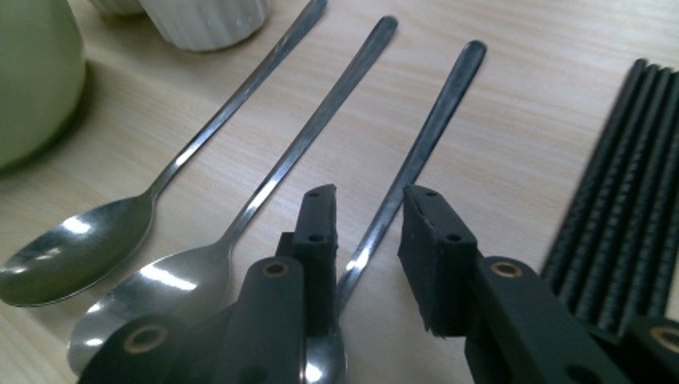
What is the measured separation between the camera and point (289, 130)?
0.495ft

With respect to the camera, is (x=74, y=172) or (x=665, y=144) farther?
(x=74, y=172)

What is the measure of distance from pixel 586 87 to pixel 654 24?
51 millimetres

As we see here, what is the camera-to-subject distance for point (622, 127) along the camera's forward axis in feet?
0.438

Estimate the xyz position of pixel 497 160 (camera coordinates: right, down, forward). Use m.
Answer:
(0.061, -0.012, 0.134)

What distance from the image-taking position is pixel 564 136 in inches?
5.35

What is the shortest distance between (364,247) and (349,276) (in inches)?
0.45

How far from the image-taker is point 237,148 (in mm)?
149

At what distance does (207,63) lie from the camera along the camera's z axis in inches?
6.91

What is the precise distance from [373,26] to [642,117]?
0.122m

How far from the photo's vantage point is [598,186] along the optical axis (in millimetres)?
123

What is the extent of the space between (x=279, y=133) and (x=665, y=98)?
157 mm

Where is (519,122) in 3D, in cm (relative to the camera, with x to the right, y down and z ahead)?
(7.4, -2.8, 14.1)

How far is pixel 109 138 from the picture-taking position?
6.27 inches

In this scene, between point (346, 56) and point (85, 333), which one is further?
point (346, 56)

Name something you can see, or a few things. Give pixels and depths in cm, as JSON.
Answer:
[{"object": "black ribbed chopsticks", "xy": [617, 200], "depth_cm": 12.0}]

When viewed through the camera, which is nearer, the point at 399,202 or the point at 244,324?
the point at 244,324

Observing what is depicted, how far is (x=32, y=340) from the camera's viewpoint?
0.395ft
